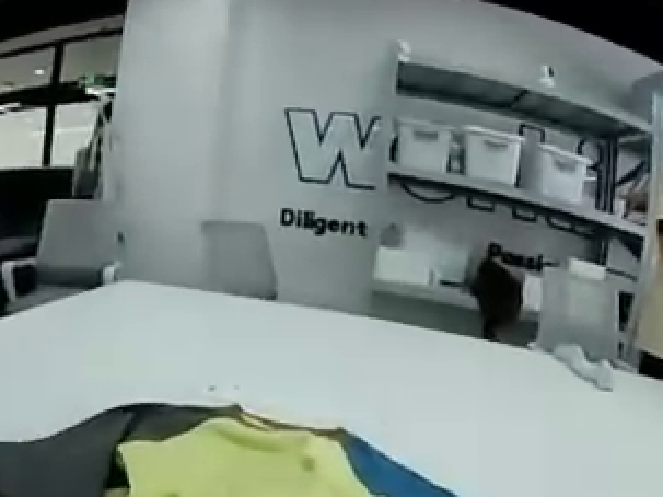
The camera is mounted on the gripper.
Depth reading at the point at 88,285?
2.14 m

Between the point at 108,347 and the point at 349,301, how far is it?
2.20 m

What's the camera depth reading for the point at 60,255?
2.10 m

